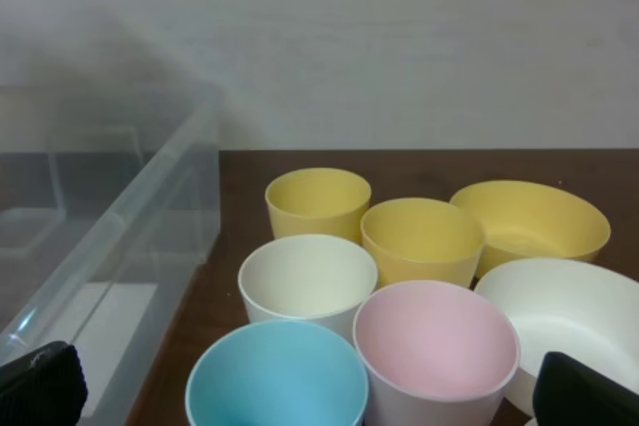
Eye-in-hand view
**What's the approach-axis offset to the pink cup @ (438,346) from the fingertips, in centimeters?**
13.5 cm

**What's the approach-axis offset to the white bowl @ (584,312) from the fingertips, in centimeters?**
19.5 cm

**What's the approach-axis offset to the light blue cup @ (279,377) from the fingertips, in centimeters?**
11.5 cm

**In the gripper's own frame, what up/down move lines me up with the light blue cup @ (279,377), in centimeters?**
down by 10.7 cm

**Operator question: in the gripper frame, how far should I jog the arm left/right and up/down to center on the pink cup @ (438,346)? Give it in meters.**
right by 0.074 m, down by 0.103 m

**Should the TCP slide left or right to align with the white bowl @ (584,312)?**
right

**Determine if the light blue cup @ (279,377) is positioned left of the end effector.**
yes

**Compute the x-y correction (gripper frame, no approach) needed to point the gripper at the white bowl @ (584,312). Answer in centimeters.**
right by 19.2 cm, down by 12.4 cm

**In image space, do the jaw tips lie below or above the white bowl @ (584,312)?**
below

